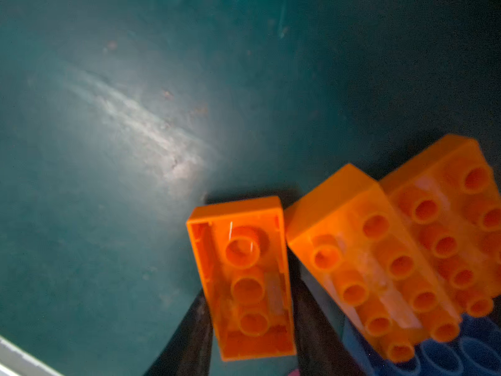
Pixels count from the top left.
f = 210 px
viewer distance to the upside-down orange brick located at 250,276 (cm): 7
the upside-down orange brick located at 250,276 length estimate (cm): 6
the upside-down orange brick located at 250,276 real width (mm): 31
